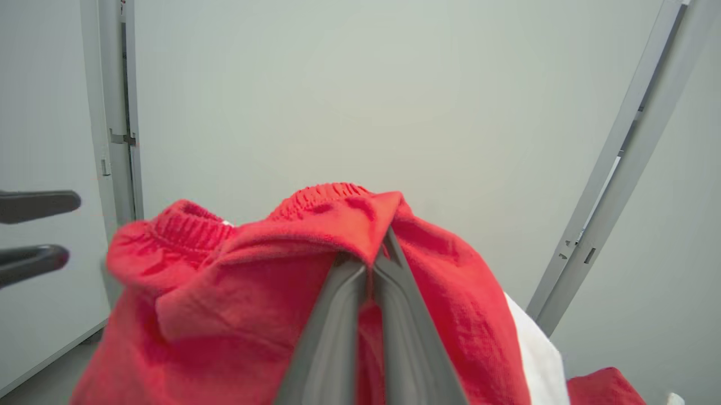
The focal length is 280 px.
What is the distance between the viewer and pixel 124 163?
0.640 metres

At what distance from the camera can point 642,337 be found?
545mm

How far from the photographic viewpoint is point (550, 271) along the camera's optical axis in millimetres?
554

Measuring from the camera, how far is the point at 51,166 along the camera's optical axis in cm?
45.9

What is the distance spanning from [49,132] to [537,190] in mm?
875

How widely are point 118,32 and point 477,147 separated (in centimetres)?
74.8

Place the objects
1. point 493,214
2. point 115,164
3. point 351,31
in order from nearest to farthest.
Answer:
point 351,31 < point 493,214 < point 115,164

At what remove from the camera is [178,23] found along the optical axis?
0.542m

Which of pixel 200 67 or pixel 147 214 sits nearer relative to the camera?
pixel 200 67

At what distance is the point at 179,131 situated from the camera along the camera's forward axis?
24.42 inches

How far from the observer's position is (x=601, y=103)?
45.4 centimetres

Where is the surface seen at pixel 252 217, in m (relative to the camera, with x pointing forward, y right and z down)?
(0.646, -0.250, 0.038)

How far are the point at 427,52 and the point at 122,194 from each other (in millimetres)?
753

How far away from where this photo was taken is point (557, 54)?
444 millimetres

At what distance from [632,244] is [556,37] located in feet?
1.334

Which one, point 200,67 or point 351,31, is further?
point 200,67

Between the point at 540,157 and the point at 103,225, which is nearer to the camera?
the point at 540,157

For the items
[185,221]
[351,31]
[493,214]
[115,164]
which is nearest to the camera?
[185,221]

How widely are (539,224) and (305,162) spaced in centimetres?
48.5

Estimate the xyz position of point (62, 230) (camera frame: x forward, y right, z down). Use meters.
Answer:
(0.501, -0.566, 0.054)

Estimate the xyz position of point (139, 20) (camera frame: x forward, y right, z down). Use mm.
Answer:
(553, -459, -382)

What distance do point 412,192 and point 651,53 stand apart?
1.480ft

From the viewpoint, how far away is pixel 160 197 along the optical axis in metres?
0.685
